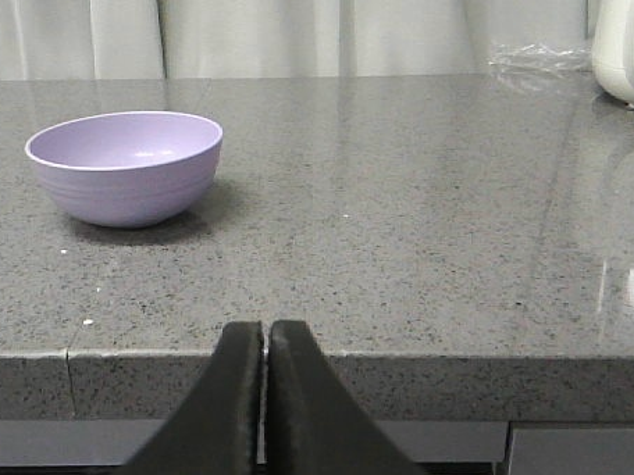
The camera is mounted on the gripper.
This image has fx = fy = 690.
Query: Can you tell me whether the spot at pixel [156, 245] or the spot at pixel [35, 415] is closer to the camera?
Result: The spot at pixel [35, 415].
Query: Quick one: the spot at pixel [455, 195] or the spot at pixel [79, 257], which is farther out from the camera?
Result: The spot at pixel [455, 195].
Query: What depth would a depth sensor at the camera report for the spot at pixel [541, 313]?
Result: 0.376 m.
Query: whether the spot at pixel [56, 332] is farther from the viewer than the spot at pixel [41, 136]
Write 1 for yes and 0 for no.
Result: 0
